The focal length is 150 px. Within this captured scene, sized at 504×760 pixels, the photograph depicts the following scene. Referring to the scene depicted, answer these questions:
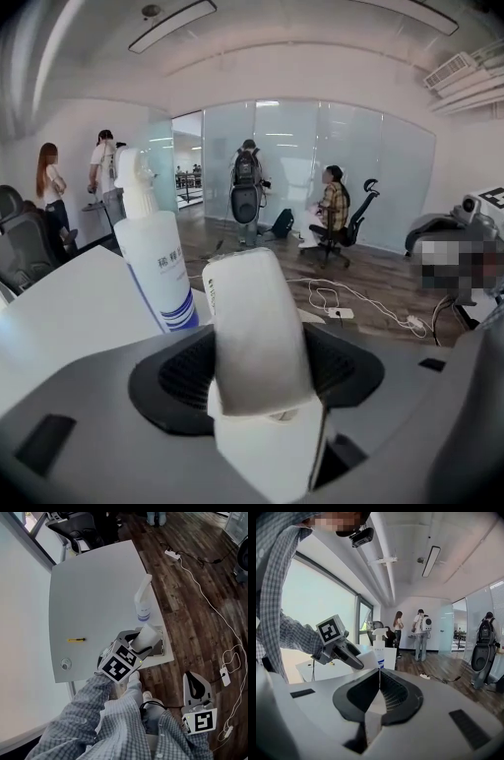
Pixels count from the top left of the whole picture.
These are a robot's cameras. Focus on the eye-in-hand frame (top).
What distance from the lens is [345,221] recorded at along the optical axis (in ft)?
5.192

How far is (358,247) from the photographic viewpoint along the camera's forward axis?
7.249ft

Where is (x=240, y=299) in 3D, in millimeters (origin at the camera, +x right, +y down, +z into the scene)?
(-7, 30, 89)

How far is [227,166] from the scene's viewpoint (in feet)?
9.118

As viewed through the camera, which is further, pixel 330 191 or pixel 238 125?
pixel 238 125

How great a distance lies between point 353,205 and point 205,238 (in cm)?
261.3

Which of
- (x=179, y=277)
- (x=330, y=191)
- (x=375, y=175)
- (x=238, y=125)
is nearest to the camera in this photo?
(x=179, y=277)

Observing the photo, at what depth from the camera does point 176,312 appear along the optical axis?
0.163 metres

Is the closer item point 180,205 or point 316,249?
point 316,249

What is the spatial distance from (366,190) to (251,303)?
1902 mm

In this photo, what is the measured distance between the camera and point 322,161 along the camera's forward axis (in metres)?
2.130

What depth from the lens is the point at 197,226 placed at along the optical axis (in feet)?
9.568

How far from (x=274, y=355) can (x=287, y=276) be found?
5.260 ft

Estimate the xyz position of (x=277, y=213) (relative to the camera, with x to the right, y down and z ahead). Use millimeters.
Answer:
(490, -771, 2833)

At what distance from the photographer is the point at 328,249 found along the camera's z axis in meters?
1.842

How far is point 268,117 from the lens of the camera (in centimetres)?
209.9

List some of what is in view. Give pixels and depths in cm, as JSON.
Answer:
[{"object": "packet", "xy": [254, 330], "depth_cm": 7.8}, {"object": "spray bottle", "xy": [148, 251], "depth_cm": 11.9}]

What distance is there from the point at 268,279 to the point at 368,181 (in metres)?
1.902
